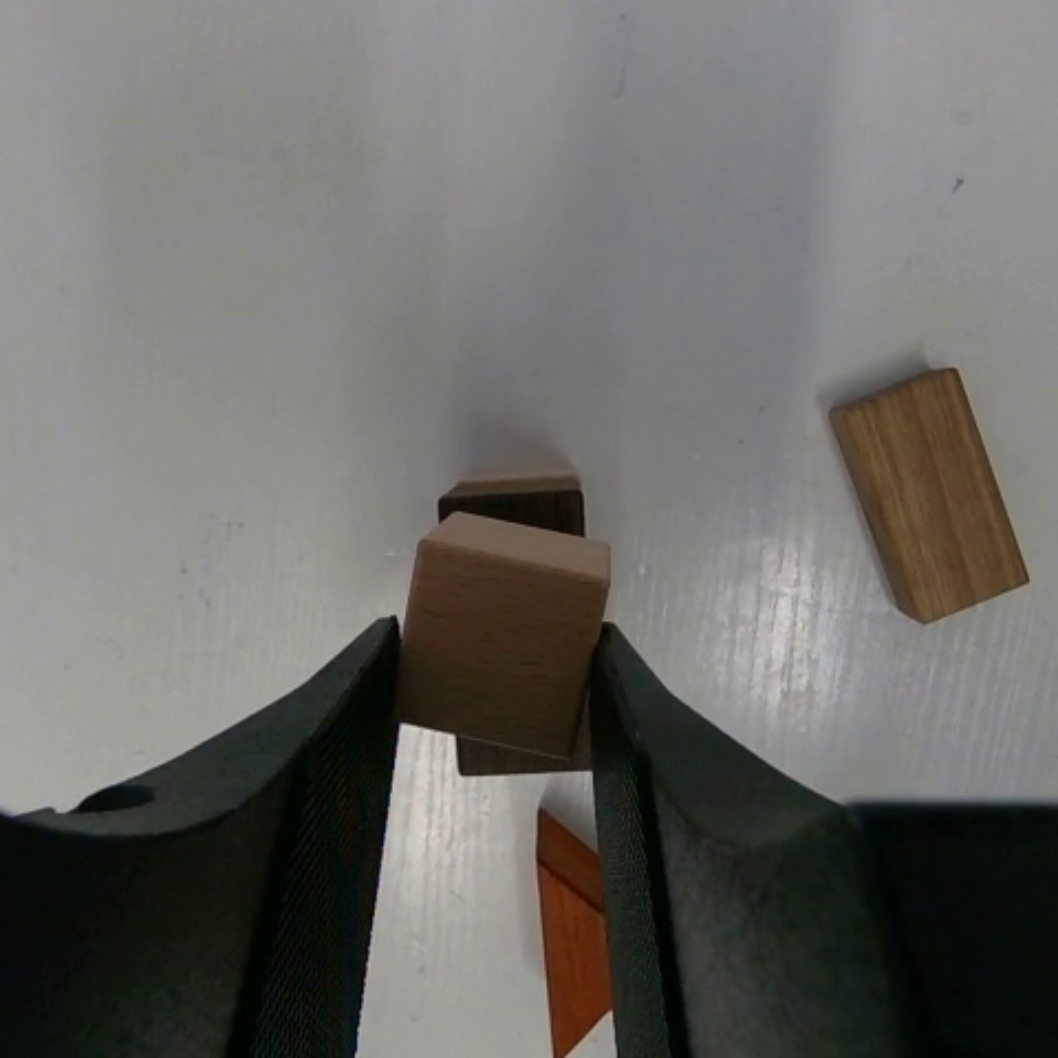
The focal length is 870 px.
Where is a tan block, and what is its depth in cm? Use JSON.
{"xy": [508, 602], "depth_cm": 14.1}
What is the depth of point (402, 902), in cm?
25.2
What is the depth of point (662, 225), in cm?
22.2
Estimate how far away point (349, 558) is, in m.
0.237
